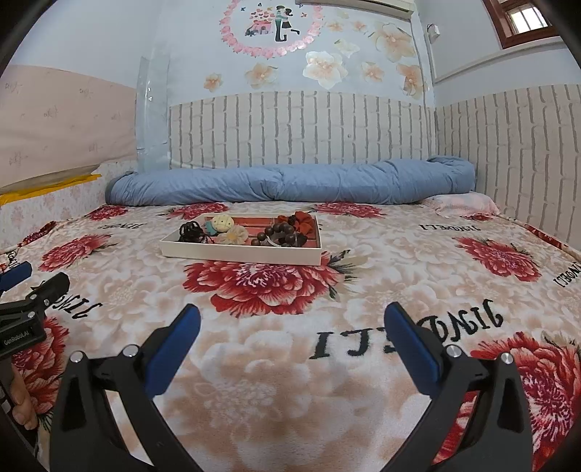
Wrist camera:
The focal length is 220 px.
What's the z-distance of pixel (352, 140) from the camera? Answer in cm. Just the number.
126.7
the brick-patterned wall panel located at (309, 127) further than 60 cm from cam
Yep.
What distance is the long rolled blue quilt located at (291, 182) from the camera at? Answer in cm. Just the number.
93.8
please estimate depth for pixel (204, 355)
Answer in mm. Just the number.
197
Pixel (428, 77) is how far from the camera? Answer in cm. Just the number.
105.7
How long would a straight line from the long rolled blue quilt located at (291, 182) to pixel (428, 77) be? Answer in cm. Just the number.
135.0
